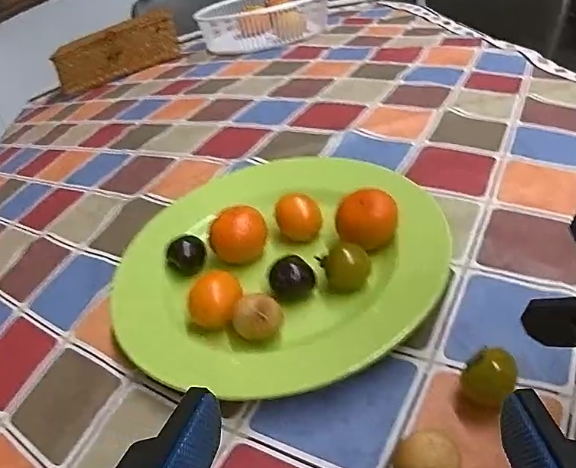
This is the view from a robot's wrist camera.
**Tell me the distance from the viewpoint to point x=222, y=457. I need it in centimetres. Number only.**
20.9

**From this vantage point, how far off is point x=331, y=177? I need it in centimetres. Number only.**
35.9

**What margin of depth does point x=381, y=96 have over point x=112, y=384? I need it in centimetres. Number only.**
25.6

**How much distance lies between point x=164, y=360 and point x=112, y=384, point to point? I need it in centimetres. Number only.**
4.7

